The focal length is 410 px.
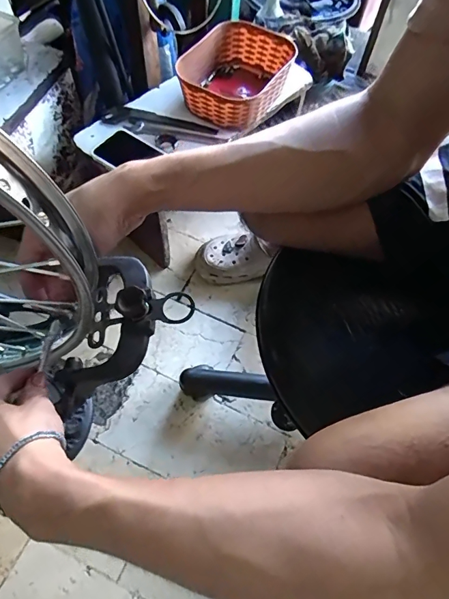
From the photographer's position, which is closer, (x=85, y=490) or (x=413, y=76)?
(x=85, y=490)

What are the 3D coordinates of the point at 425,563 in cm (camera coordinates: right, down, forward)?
(9.2, 12.1, 18.7)

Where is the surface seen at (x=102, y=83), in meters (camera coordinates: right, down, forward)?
(-0.222, -0.391, 0.737)

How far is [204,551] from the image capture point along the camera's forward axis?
216mm

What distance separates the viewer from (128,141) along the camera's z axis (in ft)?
2.271

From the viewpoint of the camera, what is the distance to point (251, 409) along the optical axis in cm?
73.1

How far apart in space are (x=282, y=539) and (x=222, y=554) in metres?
0.033

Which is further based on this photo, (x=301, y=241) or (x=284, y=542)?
(x=301, y=241)

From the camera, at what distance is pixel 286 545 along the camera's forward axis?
204 millimetres

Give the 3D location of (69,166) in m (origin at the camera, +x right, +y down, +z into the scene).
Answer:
(-0.307, -0.265, 0.809)

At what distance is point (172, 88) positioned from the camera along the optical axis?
766 mm

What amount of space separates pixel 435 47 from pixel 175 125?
0.500 metres

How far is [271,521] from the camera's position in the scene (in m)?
0.216

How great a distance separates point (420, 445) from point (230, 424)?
0.478 m

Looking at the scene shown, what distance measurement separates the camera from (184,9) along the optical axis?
926 millimetres

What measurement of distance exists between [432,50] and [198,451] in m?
0.624

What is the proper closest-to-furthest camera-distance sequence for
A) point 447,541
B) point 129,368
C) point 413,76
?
point 447,541 → point 413,76 → point 129,368

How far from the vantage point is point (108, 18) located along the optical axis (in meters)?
0.624

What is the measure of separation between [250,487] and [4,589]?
1.881 feet

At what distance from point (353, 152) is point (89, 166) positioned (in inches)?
27.84

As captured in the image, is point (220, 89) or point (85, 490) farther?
point (220, 89)

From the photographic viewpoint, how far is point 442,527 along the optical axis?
0.627 feet

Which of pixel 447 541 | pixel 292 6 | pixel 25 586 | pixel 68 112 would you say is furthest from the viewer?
pixel 292 6
